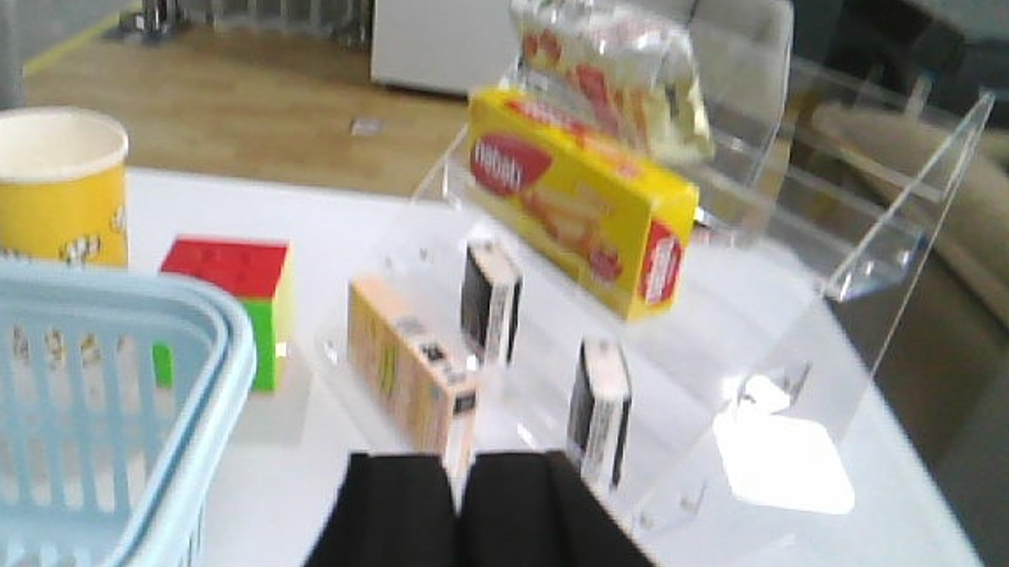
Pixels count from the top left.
1. which way would the colour cube located at <250, 269> have to go, left or right, to be in the middle of the frame horizontally?
Right.
2. Left or right: which way does the yellow box located at <606, 211> travel to reach the colour cube located at <250, 269> in this shot?
Left.
3. Pick the yellow box located at <606, 211> as your reference: is the yellow popcorn cup to the left or to the right in the frame?
Left.
4. To put the yellow popcorn cup at the colour cube located at <250, 269>, which way in the frame must it move? Answer with up or down.
Down.
5. is a 12 centimetres opening between the fingers too small for the yellow box located at <606, 211>?
Nope.
